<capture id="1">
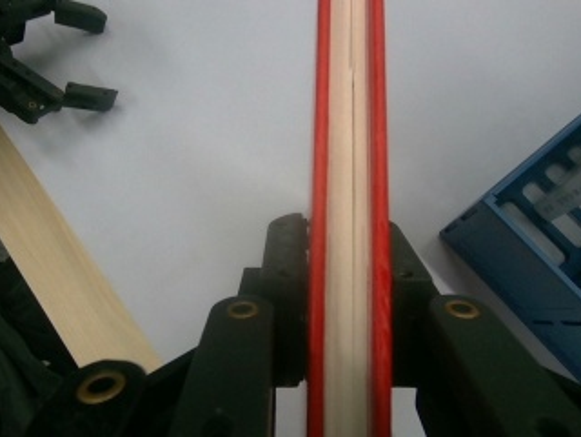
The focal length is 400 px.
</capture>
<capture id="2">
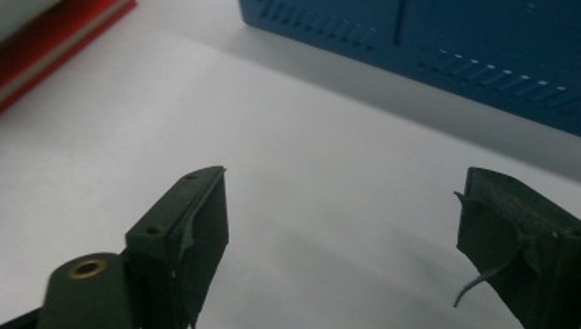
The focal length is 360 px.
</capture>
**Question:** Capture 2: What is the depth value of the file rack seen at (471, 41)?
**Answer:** 5.1 inches

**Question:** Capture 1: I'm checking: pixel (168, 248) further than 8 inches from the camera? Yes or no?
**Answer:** Yes

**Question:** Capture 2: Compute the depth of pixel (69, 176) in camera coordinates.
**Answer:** 6.0 inches

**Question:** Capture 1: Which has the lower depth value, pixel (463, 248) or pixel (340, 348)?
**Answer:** Pixel (340, 348)

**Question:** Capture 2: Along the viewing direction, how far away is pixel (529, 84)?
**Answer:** 5.1 inches

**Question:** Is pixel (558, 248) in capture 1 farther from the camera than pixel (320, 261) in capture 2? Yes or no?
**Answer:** Yes

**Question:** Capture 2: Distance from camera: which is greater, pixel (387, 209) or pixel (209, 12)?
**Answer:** Pixel (209, 12)

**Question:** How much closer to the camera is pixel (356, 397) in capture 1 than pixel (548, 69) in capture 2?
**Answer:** 2.2 inches

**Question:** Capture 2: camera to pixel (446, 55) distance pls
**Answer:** 5.5 inches

